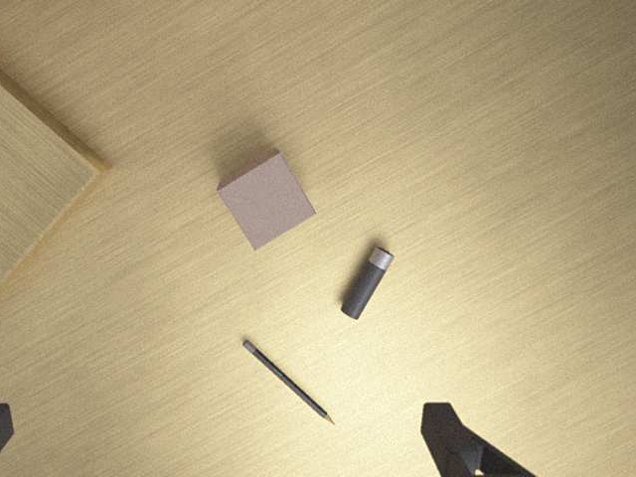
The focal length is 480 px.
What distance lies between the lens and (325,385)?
452mm

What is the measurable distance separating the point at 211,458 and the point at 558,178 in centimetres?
41.1

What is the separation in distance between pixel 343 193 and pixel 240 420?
23.5 centimetres

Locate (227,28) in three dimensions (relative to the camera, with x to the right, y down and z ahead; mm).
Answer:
(-71, -164, 366)

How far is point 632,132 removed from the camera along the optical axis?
43.7cm

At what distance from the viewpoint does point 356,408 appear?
0.462 meters

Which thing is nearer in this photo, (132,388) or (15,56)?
(15,56)

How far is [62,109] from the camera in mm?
361

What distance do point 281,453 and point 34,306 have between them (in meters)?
0.267

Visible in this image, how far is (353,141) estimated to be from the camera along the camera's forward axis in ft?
1.317

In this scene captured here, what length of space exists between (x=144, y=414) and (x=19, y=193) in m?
0.226

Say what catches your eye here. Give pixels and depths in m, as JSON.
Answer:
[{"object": "block", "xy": [265, 199], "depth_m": 0.347}, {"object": "pencil", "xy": [286, 380], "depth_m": 0.437}, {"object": "battery", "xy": [367, 282], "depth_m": 0.414}]

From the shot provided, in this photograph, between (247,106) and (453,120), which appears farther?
(453,120)

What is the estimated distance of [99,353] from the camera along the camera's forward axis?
412 millimetres

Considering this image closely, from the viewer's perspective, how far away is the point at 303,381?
1.467 feet

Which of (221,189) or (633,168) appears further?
(633,168)

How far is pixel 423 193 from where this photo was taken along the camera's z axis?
421mm

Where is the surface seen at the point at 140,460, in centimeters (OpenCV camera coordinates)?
(-16.9, 21.2, 44.2)
